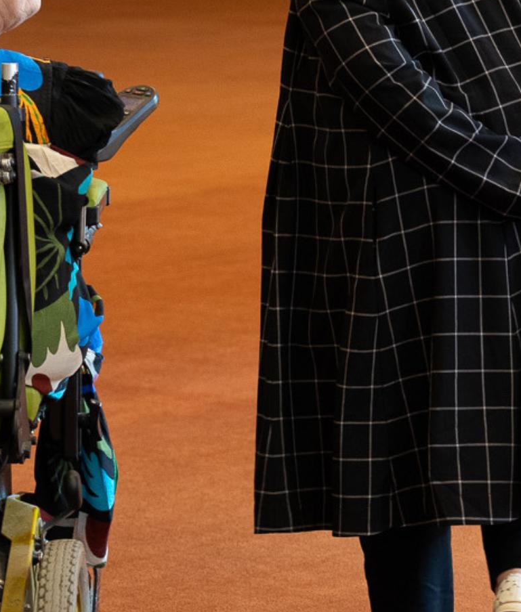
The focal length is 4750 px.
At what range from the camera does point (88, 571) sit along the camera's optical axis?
5.66m

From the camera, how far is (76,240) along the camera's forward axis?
5454 millimetres

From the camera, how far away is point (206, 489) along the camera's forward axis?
7732 millimetres

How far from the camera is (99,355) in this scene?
18.8 feet

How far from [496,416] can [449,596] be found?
41 cm

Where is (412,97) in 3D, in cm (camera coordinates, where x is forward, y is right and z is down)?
(523, 17, -23)

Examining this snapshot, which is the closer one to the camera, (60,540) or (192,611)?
(60,540)

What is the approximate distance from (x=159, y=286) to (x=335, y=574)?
4286mm

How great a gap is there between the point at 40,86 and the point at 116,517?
1.97 m

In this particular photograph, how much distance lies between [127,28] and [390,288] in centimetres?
1728

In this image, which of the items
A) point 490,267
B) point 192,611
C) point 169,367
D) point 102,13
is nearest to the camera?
point 490,267

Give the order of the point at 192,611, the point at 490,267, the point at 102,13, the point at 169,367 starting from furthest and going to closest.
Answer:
the point at 102,13 > the point at 169,367 > the point at 192,611 > the point at 490,267

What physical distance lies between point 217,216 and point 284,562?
6.06 metres

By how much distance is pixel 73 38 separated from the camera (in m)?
21.6

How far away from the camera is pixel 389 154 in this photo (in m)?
5.35

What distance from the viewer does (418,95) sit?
523 cm

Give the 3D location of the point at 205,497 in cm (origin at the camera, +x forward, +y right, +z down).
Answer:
(763, -9, 31)

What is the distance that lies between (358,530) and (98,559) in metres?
0.89

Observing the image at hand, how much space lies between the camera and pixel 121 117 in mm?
5565

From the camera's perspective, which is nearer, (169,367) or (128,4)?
(169,367)

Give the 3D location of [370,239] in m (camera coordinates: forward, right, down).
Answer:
(5.36, 0.12, -0.07)

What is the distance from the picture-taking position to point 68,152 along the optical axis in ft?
18.2

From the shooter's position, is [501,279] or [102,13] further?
[102,13]
